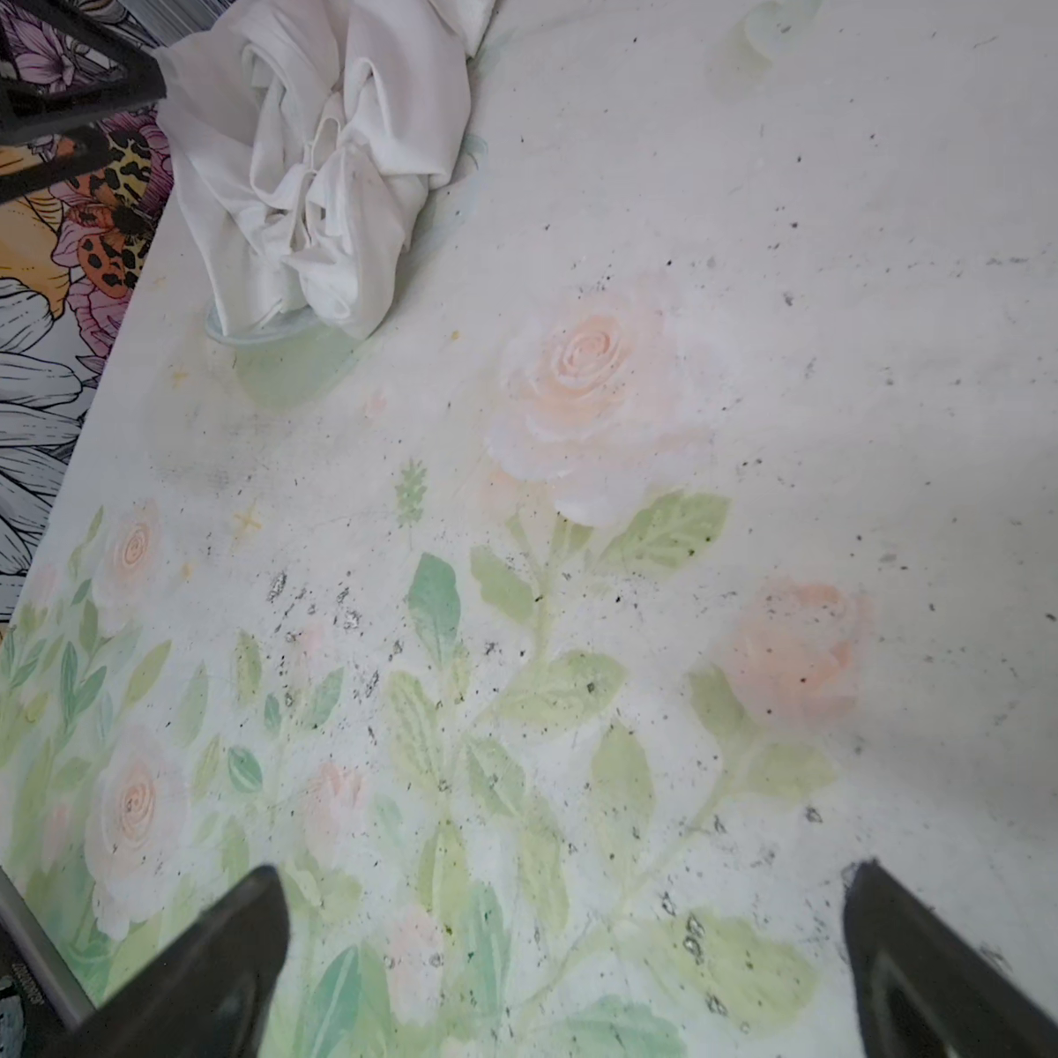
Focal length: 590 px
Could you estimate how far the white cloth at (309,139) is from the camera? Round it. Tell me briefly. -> About 0.34 metres from the camera.
